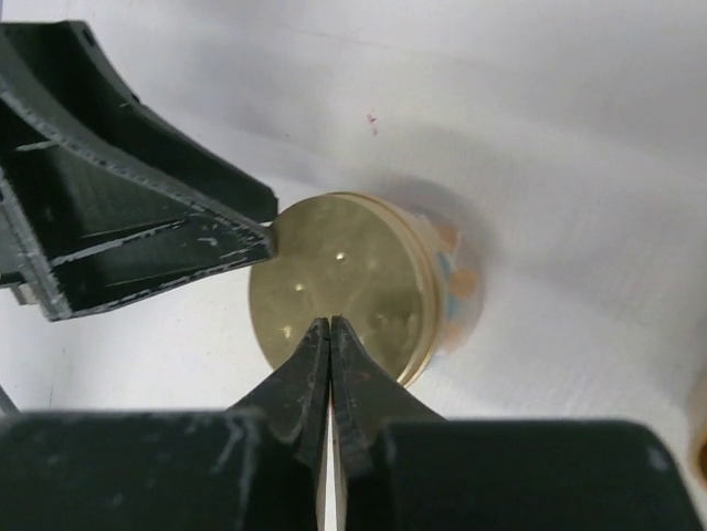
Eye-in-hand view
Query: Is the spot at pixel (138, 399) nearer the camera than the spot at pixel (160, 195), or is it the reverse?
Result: The spot at pixel (160, 195), I think.
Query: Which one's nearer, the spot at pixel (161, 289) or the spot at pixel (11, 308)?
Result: Should be the spot at pixel (161, 289).
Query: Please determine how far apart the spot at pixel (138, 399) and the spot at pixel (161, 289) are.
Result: Straight line: 9.4 inches.
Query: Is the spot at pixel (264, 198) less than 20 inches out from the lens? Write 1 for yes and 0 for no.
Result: 1
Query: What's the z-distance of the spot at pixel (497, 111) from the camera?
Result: Close to 8.3 inches.
